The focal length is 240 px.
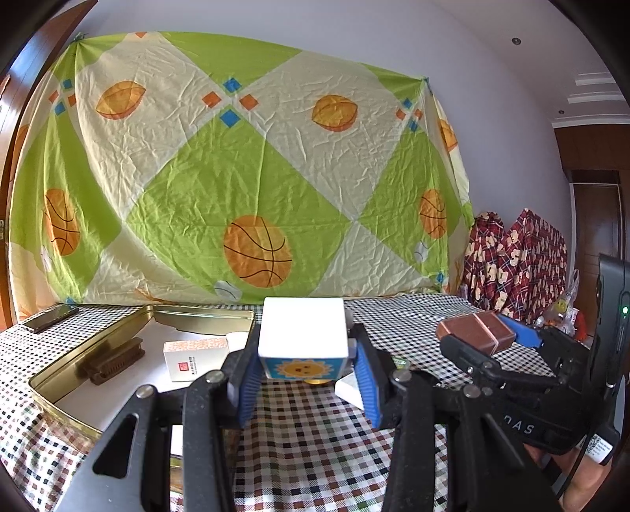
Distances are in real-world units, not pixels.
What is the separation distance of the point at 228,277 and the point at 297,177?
27.6 cm

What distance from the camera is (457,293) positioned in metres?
0.802

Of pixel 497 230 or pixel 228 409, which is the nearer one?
pixel 228 409

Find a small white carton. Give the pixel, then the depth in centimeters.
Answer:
(195, 357), 23.3 centimeters

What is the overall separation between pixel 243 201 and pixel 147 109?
0.346 m

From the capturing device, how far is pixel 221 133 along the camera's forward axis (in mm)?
453

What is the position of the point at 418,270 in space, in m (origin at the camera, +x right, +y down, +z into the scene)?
(0.343, 0.003, 0.692)

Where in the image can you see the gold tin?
(59, 378)

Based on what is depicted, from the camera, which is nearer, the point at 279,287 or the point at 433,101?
the point at 279,287

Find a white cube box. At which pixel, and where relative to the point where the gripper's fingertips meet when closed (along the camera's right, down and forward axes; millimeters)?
[303, 329], offset (-2, -8, -27)

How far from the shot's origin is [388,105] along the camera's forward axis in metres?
0.599

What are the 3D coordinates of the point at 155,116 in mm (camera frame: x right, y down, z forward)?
(-349, -349, 385)

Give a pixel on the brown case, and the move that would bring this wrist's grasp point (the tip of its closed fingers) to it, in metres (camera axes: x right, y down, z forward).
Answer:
(476, 331), offset (0.138, 0.016, 0.026)

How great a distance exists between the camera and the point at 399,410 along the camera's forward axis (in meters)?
0.063

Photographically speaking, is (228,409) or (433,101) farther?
(433,101)

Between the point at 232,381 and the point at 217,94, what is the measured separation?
23.85 inches

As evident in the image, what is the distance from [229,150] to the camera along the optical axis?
0.466 meters

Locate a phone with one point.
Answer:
(51, 317)

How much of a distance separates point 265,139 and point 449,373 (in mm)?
576

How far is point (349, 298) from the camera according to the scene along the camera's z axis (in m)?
0.631

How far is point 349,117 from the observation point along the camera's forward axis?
1.833 feet

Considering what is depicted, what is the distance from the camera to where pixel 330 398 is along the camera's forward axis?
23.6cm

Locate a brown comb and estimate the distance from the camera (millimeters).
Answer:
(112, 360), 199 millimeters
